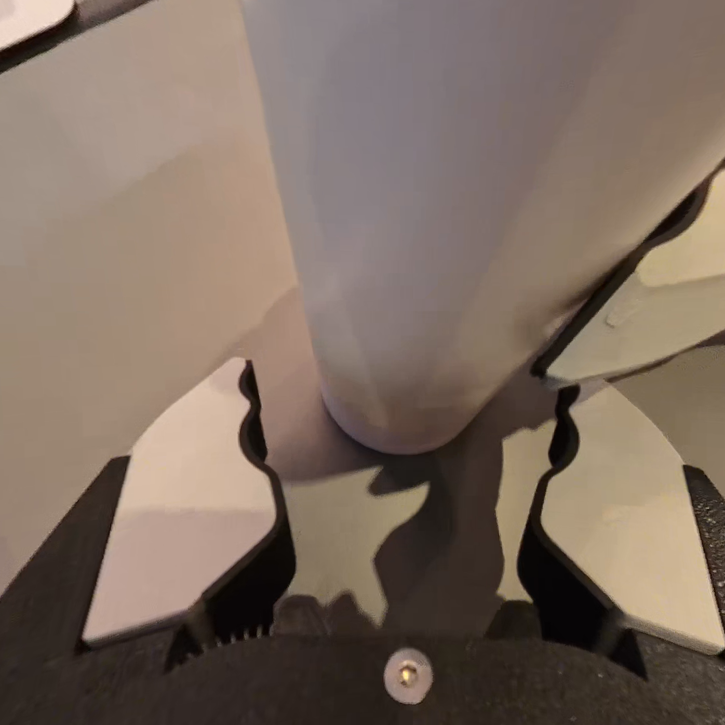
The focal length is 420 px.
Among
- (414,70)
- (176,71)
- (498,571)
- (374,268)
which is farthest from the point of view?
(176,71)

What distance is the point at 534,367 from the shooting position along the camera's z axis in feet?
0.23

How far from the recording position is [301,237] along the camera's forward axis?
8.0 centimetres

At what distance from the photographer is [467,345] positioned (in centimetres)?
8.2

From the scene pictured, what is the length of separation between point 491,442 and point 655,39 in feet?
0.52

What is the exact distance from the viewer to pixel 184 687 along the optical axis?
0.05 metres

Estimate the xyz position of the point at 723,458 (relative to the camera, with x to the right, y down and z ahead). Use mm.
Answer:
(168, 45, 172)

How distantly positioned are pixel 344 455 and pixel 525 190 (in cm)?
14.0

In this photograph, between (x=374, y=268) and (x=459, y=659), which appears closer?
(x=459, y=659)

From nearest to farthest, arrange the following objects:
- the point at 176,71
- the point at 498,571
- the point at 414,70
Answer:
1. the point at 414,70
2. the point at 498,571
3. the point at 176,71

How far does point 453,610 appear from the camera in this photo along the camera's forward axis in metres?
0.15

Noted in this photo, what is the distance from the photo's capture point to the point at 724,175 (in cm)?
6.3

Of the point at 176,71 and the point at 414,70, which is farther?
the point at 176,71

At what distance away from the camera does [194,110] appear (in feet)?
0.82

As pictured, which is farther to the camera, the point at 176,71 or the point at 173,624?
the point at 176,71

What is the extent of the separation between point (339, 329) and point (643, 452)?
0.07 meters

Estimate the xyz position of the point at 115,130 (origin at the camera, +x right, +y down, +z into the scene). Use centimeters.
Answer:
(-12.5, -11.9, 24.2)

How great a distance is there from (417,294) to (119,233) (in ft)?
0.64

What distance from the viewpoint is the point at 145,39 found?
272mm

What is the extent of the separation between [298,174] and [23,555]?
0.564ft

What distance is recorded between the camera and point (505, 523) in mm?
162

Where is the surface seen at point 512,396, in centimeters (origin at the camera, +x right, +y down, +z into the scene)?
(7.0, 1.6, 18.4)

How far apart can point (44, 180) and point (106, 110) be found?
0.175ft
